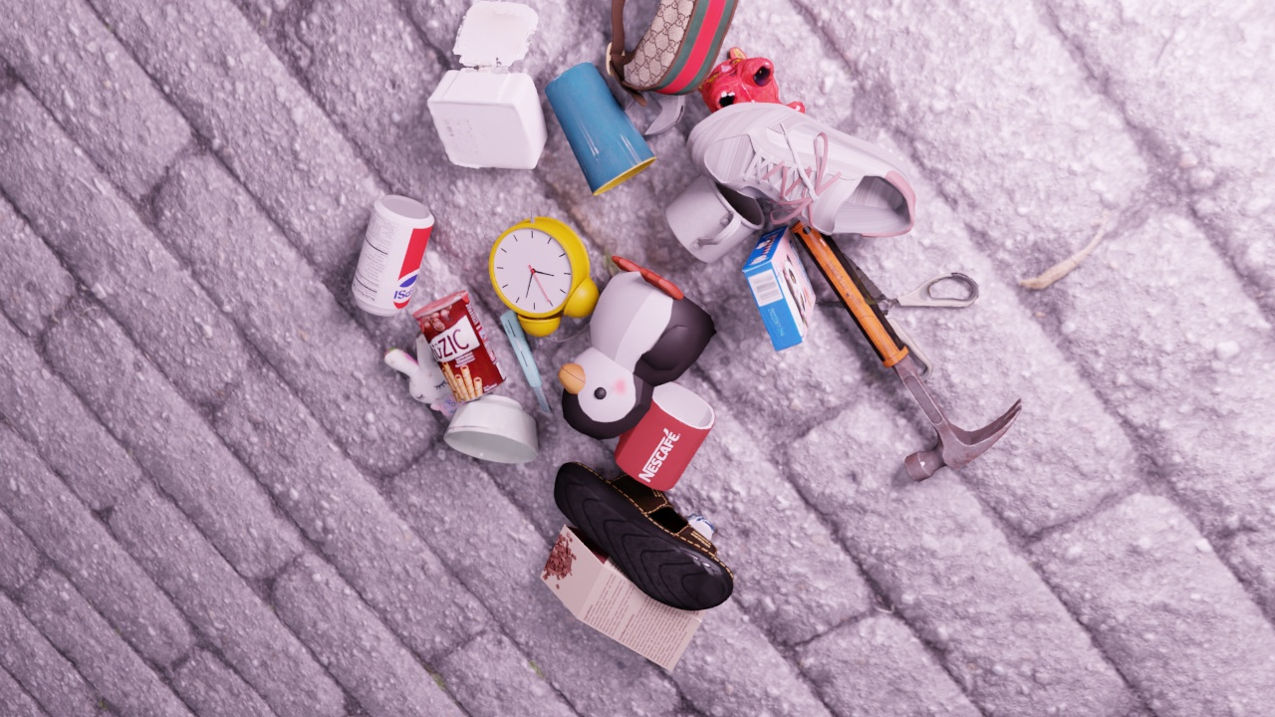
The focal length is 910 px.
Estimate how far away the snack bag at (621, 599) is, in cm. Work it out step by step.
Edges: (549, 556), (687, 647)
Actual span across the line of sight ≈ 21.2 cm
Apparent span = √((687 - 549)² + (647 - 556)²) = 165 px
Distance = focal length × actual span / apparent span = 910 × 21.2 / 165 = 116.9 cm
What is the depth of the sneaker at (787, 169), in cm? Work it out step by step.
Edges: (695, 126), (913, 225)
Actual span across the line of sight ≈ 22.7 cm
Apparent span = √((913 - 695)² + (225 - 126)²) = 239 px
Distance = focal length × actual span / apparent span = 910 × 22.7 / 239 = 86.4 cm
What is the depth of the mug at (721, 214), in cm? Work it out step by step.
Edges: (752, 197), (693, 256)
Actual span across the line of sight ≈ 8.5 cm
Apparent span = √((752 - 693)² + (256 - 197)²) = 83 px
Distance = focal length × actual span / apparent span = 910 × 8.5 / 83 = 93.2 cm
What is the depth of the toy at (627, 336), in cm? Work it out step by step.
Edges: (665, 278), (590, 437)
Actual span across the line of sight ≈ 19.1 cm
Apparent span = √((665 - 590)² + (437 - 278)²) = 176 px
Distance = focal length × actual span / apparent span = 910 × 19.1 / 176 = 98.8 cm
